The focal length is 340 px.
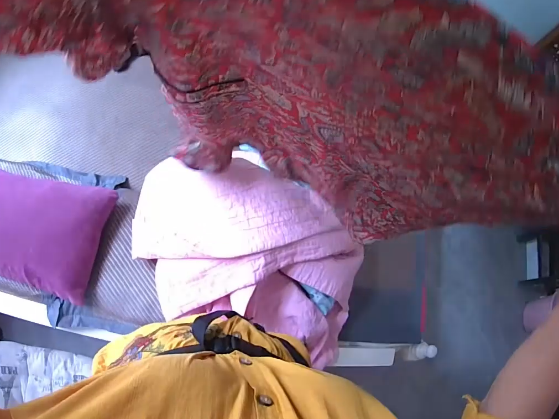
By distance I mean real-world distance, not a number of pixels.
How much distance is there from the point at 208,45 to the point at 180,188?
1.693 feet

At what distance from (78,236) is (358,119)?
0.62m

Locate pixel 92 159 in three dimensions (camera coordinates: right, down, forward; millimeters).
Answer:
(-536, -151, 877)

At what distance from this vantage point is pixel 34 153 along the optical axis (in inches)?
32.59

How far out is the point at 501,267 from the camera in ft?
5.63

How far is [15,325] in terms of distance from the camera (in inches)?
37.54

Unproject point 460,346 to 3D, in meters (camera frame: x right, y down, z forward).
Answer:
(1.020, 0.720, 1.568)

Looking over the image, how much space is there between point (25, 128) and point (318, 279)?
0.99 m

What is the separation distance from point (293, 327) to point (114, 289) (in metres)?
0.42

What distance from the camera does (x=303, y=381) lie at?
0.967 ft

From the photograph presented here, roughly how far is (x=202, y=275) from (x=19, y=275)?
1.372 ft

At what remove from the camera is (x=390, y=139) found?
0.30m

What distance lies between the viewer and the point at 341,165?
1.427 ft

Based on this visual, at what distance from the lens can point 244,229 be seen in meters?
0.67

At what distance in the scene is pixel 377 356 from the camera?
3.081 ft

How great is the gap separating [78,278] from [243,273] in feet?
1.19

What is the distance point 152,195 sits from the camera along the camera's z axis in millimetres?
756

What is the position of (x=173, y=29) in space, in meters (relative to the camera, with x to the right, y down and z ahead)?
(-0.071, -0.130, 0.211)
